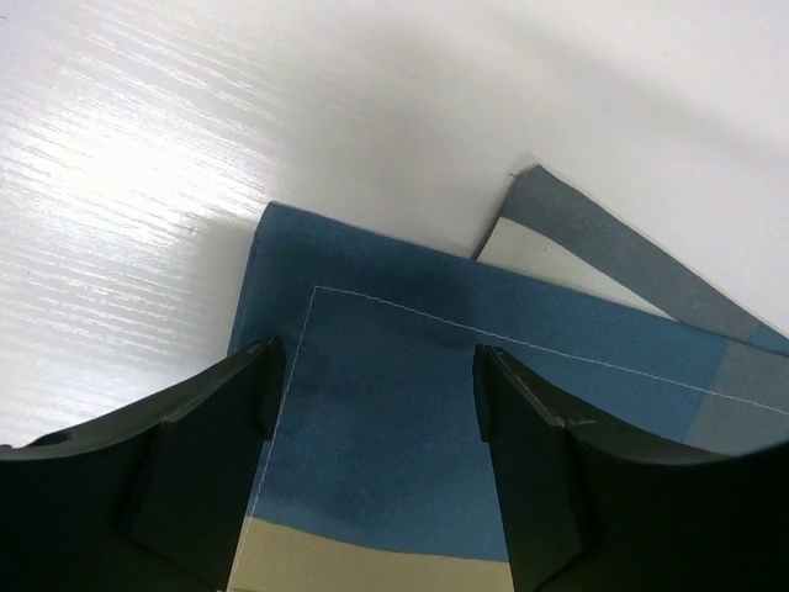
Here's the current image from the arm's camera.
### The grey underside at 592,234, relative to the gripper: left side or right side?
Hmm, right.

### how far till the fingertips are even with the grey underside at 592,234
3.7 cm forward.

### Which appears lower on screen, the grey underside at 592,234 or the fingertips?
In the picture, the fingertips appear lower than the grey underside at 592,234.

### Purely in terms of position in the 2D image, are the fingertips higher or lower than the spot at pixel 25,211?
The fingertips are lower in the 2D image.

